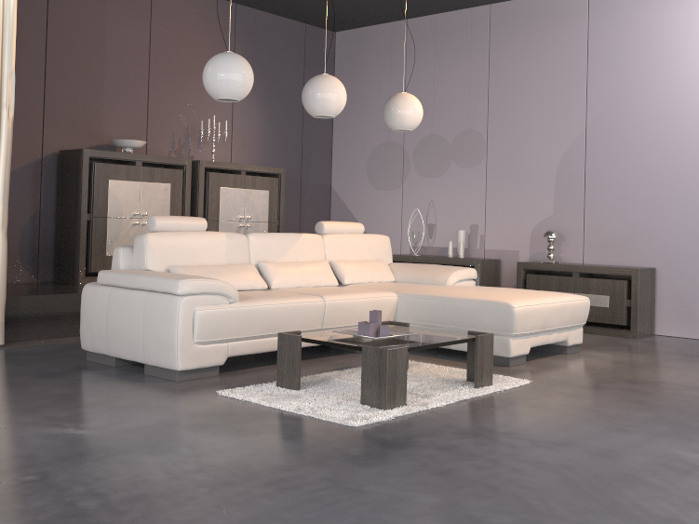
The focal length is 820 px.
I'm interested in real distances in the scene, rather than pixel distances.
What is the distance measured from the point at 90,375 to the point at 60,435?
4.04ft

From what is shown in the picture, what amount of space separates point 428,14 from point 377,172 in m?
1.72

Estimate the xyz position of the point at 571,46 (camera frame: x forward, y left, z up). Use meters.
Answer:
(7.29, -1.98, 1.93)

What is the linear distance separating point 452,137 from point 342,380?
170 inches

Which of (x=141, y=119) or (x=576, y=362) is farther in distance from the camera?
(x=141, y=119)

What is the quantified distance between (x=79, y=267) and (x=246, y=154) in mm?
2358

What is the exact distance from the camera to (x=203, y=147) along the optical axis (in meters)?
7.80

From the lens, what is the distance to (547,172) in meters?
7.47

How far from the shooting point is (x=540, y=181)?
7.52 m

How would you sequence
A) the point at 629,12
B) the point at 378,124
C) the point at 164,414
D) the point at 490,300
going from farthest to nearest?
the point at 378,124 → the point at 629,12 → the point at 490,300 → the point at 164,414

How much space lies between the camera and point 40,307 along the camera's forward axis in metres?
5.56

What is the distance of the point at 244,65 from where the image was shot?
4800 millimetres

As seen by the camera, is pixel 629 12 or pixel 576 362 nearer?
pixel 576 362

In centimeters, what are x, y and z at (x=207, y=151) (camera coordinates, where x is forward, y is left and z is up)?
(783, 137, 106)

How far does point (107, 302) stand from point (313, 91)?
1.92 meters

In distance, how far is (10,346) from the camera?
17.2ft

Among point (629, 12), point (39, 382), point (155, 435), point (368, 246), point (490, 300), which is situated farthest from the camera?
point (629, 12)

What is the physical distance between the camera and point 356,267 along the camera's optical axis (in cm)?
606

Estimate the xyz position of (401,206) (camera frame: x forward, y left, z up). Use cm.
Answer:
(857, -54, 58)

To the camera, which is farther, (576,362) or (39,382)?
(576,362)

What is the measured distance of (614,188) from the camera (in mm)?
7070

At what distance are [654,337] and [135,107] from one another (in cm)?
480

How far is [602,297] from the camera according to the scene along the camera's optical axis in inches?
265
